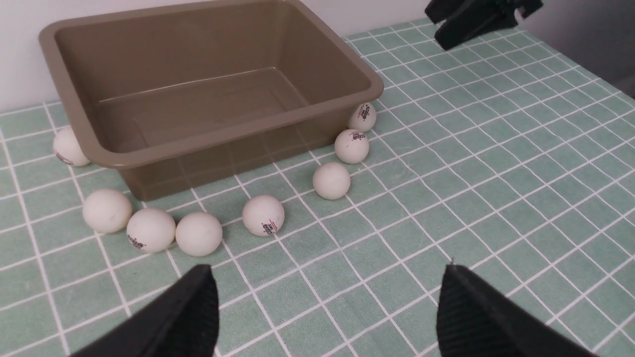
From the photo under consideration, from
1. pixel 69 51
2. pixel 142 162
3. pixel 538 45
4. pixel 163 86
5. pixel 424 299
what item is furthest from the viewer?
pixel 538 45

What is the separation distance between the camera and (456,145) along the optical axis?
1.931ft

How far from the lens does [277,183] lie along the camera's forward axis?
1.612 ft

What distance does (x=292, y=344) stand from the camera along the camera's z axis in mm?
371

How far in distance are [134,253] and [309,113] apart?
209 millimetres

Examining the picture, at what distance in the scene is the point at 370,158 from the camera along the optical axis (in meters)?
0.54

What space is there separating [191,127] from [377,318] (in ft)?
1.00

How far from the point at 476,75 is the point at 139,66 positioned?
50.4cm

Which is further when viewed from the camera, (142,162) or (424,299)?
(424,299)

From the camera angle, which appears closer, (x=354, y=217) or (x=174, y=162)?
(x=174, y=162)

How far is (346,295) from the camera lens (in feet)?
1.34

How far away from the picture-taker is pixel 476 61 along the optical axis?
2.483 ft

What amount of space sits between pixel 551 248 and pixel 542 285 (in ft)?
0.19

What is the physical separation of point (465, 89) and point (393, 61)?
0.392 ft

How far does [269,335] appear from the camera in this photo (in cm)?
37.3

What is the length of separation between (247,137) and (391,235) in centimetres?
18.0

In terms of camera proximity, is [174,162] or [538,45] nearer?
[174,162]

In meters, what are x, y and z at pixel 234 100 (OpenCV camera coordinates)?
(-0.109, -0.108, 0.580)

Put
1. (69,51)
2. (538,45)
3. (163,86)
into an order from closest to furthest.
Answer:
(69,51), (163,86), (538,45)

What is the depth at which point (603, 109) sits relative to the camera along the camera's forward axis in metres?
0.72

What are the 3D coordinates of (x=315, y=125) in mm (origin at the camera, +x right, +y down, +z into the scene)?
(-4, -63, 482)

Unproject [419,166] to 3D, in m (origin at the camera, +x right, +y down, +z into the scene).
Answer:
(0.123, -0.021, 0.549)

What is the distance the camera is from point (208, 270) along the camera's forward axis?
0.11 metres
